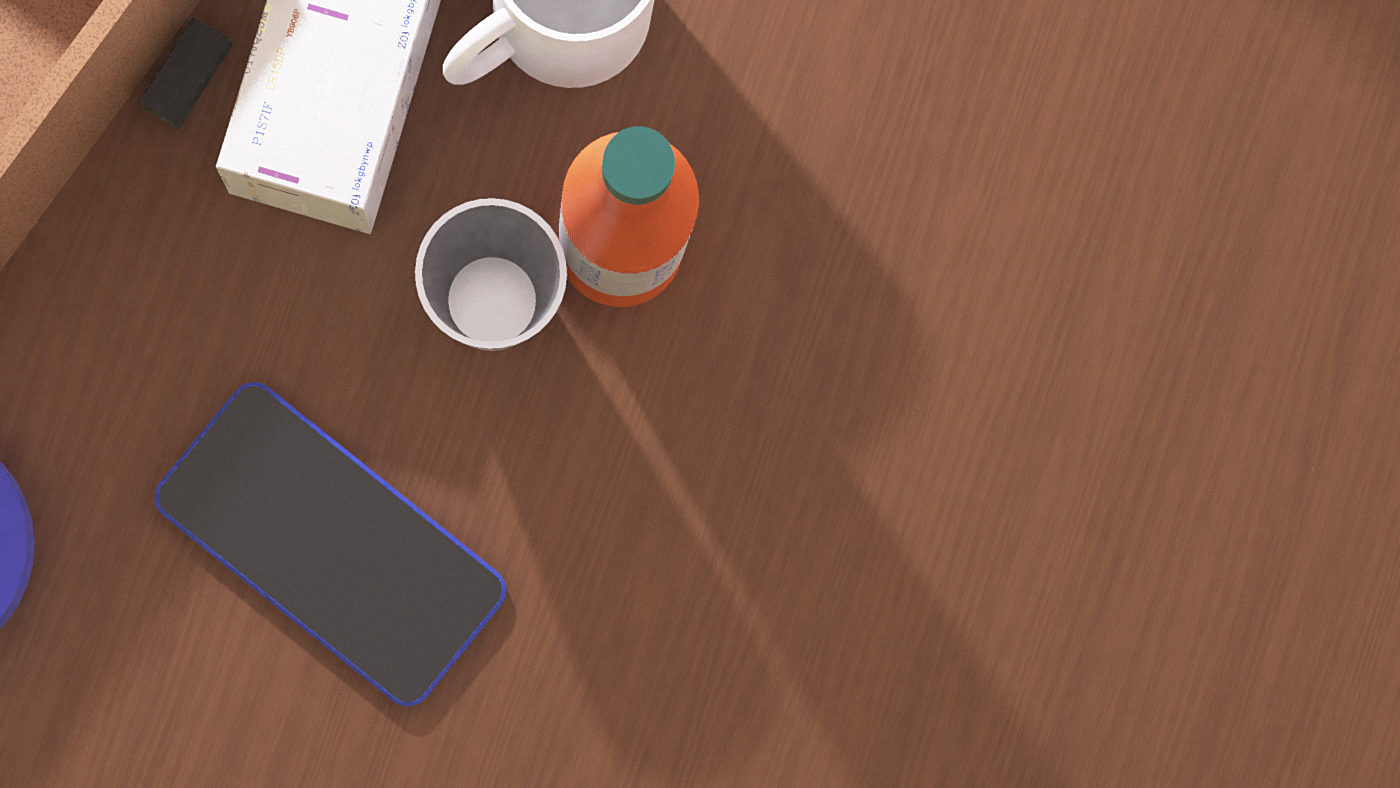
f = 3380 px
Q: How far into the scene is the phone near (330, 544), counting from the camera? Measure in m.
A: about 1.59 m
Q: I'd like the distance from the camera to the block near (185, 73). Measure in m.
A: about 1.60 m
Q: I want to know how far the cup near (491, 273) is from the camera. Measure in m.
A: about 1.61 m
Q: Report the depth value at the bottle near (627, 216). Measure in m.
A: about 1.43 m
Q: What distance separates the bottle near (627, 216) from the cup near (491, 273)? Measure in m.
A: about 0.19 m
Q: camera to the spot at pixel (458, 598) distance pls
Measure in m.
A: about 1.59 m
